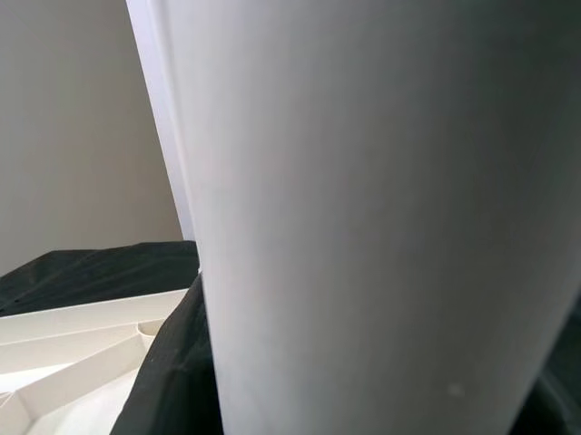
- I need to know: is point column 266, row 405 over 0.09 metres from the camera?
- Nope.
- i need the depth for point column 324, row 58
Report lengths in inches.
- 1.7 inches.
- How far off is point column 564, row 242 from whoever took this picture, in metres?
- 0.054 metres.
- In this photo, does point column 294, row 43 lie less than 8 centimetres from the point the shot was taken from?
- Yep.
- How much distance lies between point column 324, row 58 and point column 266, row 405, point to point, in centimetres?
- 5.5 centimetres.
